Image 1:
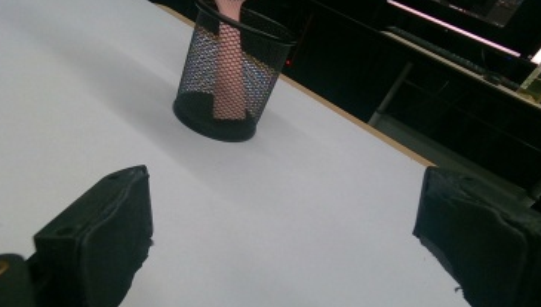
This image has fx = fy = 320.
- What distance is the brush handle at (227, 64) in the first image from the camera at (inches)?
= 9.9
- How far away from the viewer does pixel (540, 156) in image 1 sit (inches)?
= 57.0
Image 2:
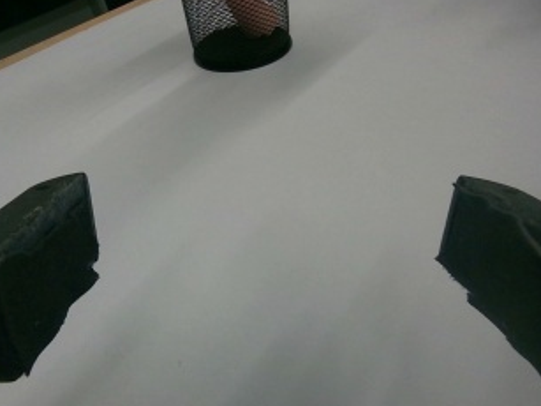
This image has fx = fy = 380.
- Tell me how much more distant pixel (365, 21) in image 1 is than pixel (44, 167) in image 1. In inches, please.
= 51.9
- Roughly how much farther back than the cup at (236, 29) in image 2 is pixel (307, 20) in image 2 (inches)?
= 2.5
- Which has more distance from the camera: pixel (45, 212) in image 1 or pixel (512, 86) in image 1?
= pixel (512, 86) in image 1
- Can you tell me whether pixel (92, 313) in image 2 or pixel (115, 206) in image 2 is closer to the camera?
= pixel (92, 313) in image 2
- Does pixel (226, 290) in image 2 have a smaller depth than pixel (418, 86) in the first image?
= Yes.
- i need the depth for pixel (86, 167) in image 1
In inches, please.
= 7.7
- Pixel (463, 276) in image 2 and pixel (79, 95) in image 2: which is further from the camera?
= pixel (79, 95) in image 2
